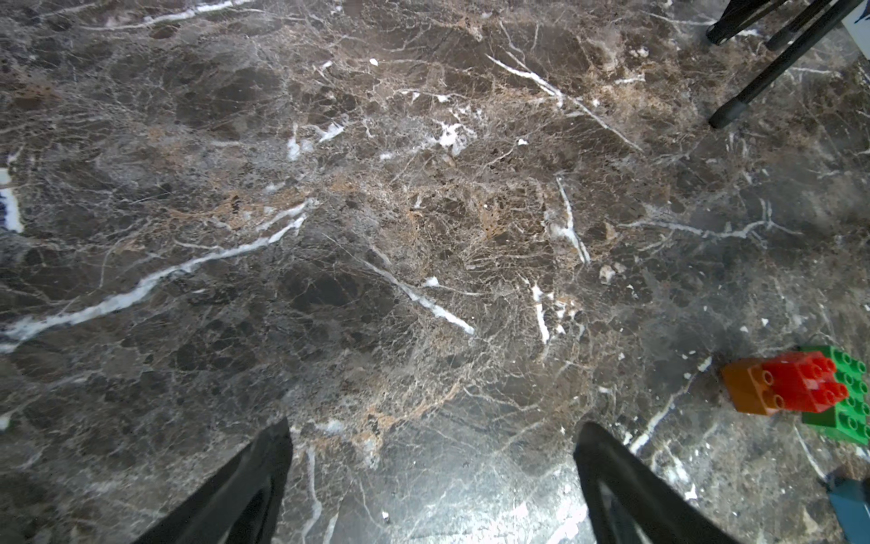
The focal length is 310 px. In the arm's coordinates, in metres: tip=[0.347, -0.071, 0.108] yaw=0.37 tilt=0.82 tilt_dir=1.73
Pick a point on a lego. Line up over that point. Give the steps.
Lego: pixel (747, 378)
Where the gripper would land: (392, 407)
Offset right in the image ≈ 0.262 m
Offset up in the image ≈ 0.014 m
Image right, in the arm's axes = (cos(yaw), sin(yaw)) = (cos(0.37), sin(0.37)) = (0.932, 0.362)
Image up, in the arm's axes = (-sin(yaw), cos(yaw)) = (-0.362, 0.932)
Move = offset right × image right + offset up × image up = 0.262 × (0.932, 0.362) + 0.014 × (-0.362, 0.932) = (0.239, 0.108) m
Goal = tip + move = (0.347, -0.071) + (0.239, 0.108) = (0.586, 0.037) m
Distance to move = √(0.239² + 0.108²) = 0.262 m
Lined up already (within 0.02 m)? 0.262 ≥ 0.02, so no
